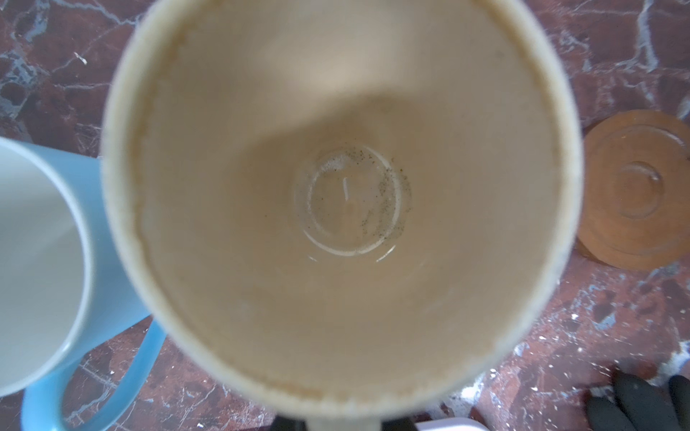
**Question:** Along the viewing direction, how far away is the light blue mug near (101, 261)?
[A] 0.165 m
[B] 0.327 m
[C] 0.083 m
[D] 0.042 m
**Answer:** C

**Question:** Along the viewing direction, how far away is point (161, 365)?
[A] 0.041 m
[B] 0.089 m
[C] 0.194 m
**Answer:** C

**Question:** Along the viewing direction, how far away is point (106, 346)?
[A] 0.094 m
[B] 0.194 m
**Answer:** B

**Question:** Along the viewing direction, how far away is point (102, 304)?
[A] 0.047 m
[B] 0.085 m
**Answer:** B

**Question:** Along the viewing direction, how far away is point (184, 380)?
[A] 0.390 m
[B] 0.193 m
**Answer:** B

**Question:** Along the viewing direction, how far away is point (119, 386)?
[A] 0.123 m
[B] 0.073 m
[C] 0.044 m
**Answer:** A

